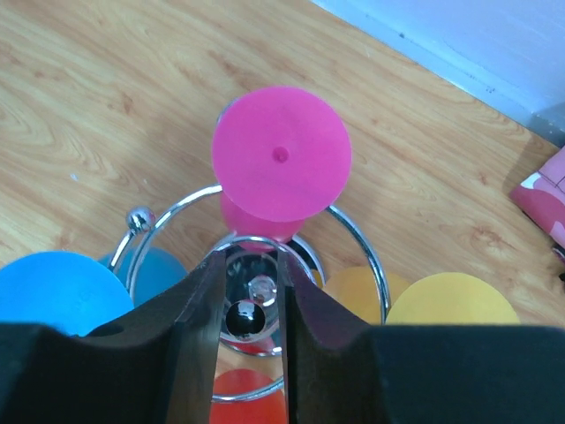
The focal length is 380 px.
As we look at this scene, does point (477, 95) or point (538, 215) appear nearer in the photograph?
point (538, 215)

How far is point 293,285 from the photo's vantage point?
0.339 feet

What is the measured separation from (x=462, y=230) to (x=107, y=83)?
1.515 ft

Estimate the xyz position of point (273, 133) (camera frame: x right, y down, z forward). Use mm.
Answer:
(-5, -43, 209)

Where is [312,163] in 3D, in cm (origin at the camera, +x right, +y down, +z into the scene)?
(1.6, -2.6, 20.8)

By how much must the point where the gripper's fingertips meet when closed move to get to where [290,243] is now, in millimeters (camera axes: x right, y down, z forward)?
(22, 17, 280)

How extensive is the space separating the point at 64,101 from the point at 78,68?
0.044m

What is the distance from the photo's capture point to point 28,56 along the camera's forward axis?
1.454ft

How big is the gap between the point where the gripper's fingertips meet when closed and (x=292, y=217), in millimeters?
56

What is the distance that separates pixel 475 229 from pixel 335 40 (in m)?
0.289

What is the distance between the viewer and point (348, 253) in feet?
1.460

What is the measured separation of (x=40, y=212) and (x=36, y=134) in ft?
0.306

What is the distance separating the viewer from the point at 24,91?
437 millimetres

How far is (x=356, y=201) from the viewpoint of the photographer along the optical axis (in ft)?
1.491

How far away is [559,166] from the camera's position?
1.404ft

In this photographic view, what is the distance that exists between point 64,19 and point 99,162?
0.620ft

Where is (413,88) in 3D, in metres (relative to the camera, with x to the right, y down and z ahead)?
(0.164, -0.154, 0.480)

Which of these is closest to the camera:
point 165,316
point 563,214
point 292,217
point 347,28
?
point 165,316

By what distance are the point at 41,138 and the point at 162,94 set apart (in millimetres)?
151

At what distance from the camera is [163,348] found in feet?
0.205

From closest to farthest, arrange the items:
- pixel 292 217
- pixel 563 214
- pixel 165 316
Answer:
1. pixel 165 316
2. pixel 292 217
3. pixel 563 214

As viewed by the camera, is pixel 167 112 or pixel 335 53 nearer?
pixel 167 112

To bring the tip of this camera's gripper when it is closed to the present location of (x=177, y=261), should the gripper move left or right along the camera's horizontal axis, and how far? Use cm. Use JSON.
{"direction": "left", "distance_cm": 7.0}

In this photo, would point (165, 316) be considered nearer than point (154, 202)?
Yes

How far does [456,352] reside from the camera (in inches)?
1.30

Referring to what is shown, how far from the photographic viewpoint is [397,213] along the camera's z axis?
0.457m

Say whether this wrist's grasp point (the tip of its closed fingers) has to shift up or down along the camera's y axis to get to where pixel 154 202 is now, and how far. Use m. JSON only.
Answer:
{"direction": "up", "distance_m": 0.029}
